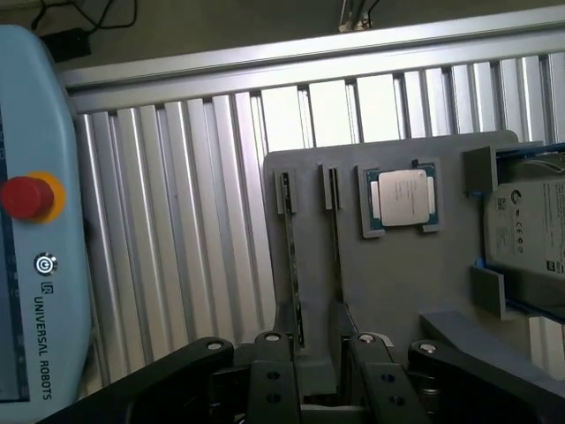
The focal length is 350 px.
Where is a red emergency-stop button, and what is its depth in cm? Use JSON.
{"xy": [26, 196], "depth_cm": 23.8}
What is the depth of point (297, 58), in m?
0.295
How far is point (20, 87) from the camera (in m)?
0.253
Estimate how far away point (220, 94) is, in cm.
29.7
